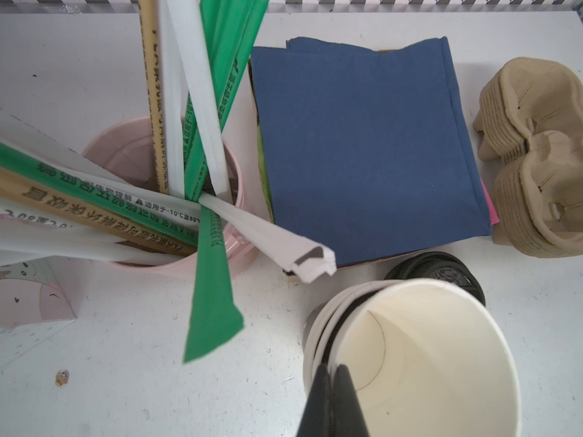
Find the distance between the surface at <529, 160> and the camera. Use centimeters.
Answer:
23.3 centimeters
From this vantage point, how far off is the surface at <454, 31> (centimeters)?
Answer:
38.9 centimeters
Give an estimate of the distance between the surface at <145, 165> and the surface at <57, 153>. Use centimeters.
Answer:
5.4 centimeters
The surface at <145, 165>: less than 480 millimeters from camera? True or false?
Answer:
true
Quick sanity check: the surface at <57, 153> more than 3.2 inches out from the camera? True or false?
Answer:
true
